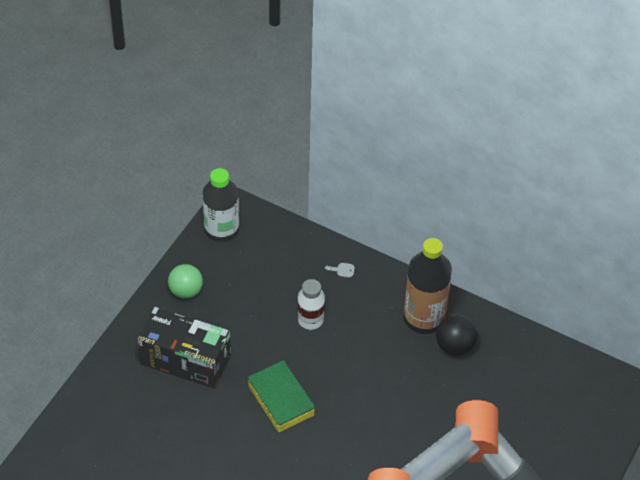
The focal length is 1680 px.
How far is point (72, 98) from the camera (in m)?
3.909
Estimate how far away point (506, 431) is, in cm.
264.3
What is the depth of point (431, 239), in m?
2.628
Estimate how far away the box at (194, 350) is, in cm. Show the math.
True size ≈ 14.5 cm
Edge pixels: (141, 333), (227, 361)
Size in the image = √((227 - 141)² + (361 - 333)²) = 90 px
Depth = focal length · true size / size in the image = 1680 · 14.5 / 90 = 270.7 cm
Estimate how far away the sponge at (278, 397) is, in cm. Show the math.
True size ≈ 7.0 cm
Edge pixels: (263, 407), (299, 384)
Size in the image = √((299 - 263)² + (407 - 384)²) = 43 px
Depth = focal length · true size / size in the image = 1680 · 7.0 / 43 = 273.5 cm
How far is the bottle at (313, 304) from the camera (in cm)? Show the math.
True size ≈ 4.0 cm
Edge pixels: (298, 304), (323, 304)
Size in the image = 323 - 298 = 25 px
Depth = focal length · true size / size in the image = 1680 · 4.0 / 25 = 268.8 cm
